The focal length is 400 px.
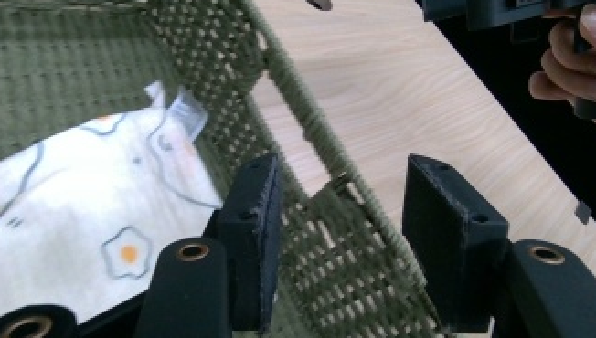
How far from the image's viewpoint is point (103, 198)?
0.759 feet

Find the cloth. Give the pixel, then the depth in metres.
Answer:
[59,209], 0.218 metres

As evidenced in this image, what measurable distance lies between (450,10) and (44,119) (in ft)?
0.887

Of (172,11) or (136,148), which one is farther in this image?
(172,11)

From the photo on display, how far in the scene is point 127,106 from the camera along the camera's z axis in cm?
29.3

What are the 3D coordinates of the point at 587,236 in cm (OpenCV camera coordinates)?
(39.8, 9.3, 53.1)

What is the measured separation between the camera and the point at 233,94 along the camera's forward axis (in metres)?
0.270

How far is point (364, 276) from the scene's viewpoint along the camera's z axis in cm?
21.6

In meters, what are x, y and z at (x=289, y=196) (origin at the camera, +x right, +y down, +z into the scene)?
(-0.005, 0.017, 0.252)

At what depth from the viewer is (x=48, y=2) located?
0.298 meters

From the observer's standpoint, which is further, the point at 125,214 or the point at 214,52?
the point at 214,52

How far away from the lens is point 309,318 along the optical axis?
0.268 m

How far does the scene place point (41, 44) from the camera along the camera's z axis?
288 mm

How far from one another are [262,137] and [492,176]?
1.192 ft

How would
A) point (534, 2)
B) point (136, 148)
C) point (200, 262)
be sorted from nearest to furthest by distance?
point (200, 262), point (534, 2), point (136, 148)

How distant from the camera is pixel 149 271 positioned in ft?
0.749

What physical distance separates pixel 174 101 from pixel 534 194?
473 mm

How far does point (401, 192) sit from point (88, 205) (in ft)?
0.917
